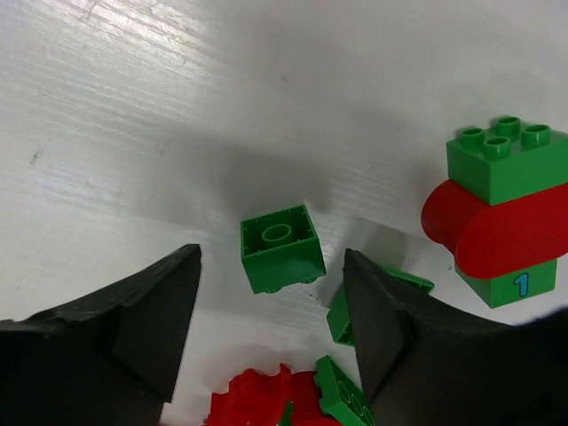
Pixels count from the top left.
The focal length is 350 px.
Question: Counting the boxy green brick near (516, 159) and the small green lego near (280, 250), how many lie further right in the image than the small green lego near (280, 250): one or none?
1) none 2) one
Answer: 2)

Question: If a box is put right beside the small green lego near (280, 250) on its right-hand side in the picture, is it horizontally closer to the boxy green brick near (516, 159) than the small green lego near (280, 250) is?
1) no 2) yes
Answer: 2)

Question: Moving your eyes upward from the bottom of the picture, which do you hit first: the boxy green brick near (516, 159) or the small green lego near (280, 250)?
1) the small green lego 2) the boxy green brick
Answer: 1)

